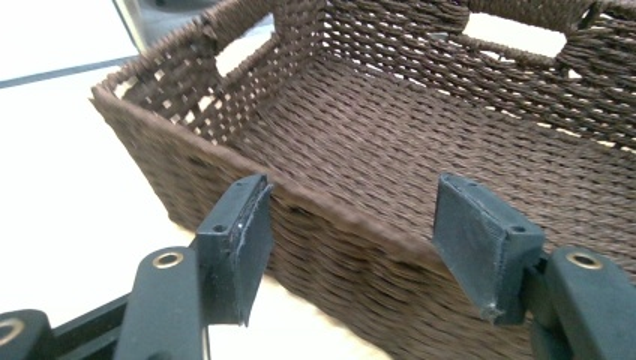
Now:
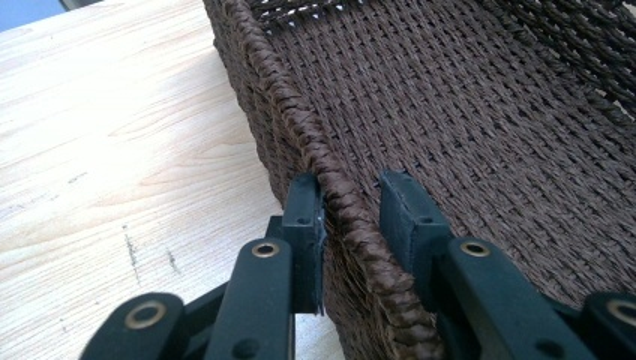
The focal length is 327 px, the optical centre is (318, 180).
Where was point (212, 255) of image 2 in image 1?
hidden
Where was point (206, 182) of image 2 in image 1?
hidden
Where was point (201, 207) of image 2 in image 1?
hidden
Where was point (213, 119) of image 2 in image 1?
hidden
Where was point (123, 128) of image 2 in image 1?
hidden
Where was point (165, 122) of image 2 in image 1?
hidden
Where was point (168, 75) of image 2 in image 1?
hidden
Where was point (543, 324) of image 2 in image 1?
on the gripper
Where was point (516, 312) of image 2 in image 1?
on the gripper
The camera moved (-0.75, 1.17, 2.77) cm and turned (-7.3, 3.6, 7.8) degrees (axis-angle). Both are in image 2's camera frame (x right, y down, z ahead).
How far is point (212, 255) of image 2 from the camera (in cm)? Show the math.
Match in image 1: hidden, so can't triangulate
Estimated depth ≈ 19.7 cm
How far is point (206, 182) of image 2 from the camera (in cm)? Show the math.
Match in image 1: hidden, so can't triangulate
Estimated depth ≈ 22.3 cm
